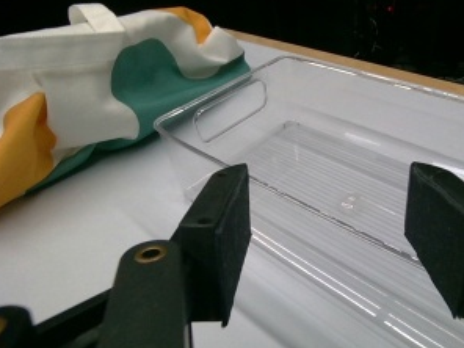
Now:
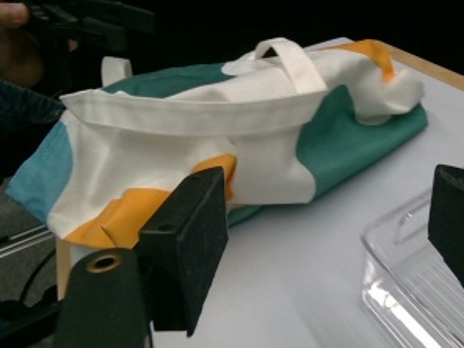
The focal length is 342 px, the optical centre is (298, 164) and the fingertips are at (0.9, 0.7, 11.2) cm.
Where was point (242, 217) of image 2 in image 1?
[79, 164]
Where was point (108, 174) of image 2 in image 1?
out of view
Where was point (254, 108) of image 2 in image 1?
[48, 44]
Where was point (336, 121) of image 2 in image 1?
[158, 73]
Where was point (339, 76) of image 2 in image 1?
[145, 28]
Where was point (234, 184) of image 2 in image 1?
[49, 122]
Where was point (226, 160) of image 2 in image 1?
[35, 99]
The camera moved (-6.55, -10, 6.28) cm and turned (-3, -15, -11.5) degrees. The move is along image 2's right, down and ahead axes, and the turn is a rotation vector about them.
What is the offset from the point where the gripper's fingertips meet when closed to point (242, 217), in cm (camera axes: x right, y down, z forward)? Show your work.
Same point in image 1: (79, 164)
Lens distortion: small
Without the rotation = (79, 164) rotated by (3, 15, 11.5) degrees = (194, 117)
Disparity in y = 117 − 217 = -100 px
Pixels from centre = 117 − 164 = -47 px
Depth = (focal length × move down − pixels from centre × move ahead) / disparity = (342 × (-10) − (-47) × 6.28) / (-100) = (-3420 − (-295.16)) / (-100) = -3124.84 / (-100) = 31.2 cm
Right of the camera = (x − centre x) × depth / focal length = (242 − 298) × 31.2 / 342 = -5.1 cm
Down from the camera = (y − centre y) × depth / focal length = (217 − 164) × 31.2 / 342 = 4.8 cm
From the fingertips = (right, down, depth) − fingertips = (-5.1, 4.8, 31.2) − (0.9, 0.7, 11.2) = (-6.0, 4.1, 20.0) cm
Is that point where the fingertips would close? no
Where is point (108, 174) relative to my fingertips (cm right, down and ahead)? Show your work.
Same point in image 1: out of view, so can't triangulate
Depth ≈ 26.3 cm
Right of the camera = (x − centre x) × depth / focal length = (108 − 298) × 26.3 / 342 = -14.6 cm
Down from the camera = (y − centre y) × depth / focal length = (174 − 164) × 26.3 / 342 = 0.8 cm
From the fingertips = (right, down, depth) − fingertips = (-14.6, 0.8, 26.3) − (0.9, 0.7, 11.2) = (-15.5, 0.1, 15.1) cm
Is that point where the fingertips would close? no
